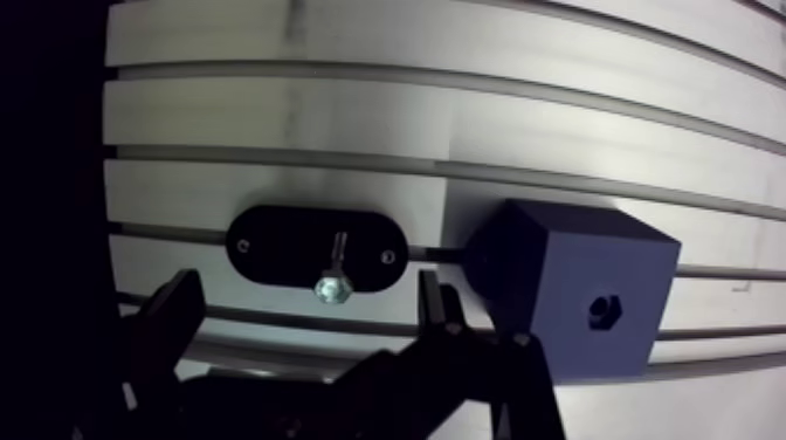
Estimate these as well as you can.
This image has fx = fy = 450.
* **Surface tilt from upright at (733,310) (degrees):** 90
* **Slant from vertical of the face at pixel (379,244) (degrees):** 75
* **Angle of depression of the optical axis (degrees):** 76
